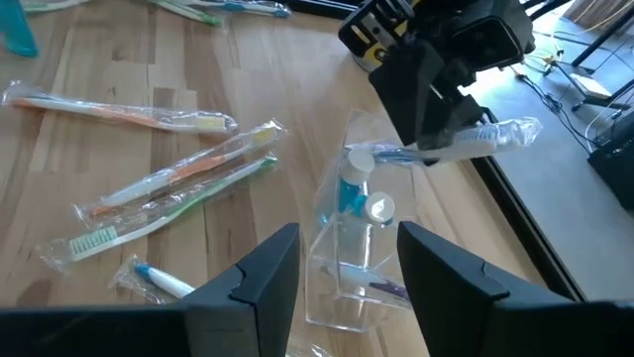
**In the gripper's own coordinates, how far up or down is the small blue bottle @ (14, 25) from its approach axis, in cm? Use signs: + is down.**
-8.5

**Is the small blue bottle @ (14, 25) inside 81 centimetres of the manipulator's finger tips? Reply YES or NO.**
YES

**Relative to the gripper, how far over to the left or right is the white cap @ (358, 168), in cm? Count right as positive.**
1.4

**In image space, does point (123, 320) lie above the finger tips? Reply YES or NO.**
NO

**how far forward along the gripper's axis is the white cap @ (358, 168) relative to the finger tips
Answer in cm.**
11.9

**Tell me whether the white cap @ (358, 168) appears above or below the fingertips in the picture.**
above

